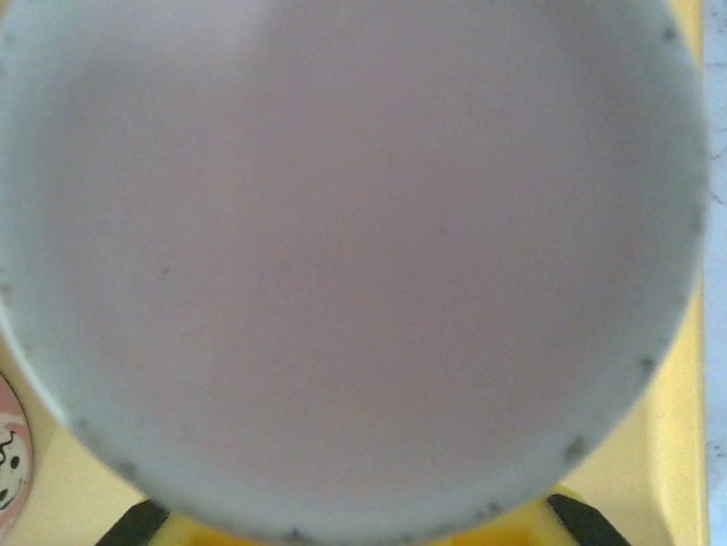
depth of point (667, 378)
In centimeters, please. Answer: 13.5 cm
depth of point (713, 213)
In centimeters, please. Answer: 13.8 cm
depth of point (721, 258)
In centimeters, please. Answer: 13.9 cm
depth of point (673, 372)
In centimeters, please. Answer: 13.4 cm
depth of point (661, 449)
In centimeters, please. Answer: 13.8 cm
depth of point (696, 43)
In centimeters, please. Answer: 12.2 cm
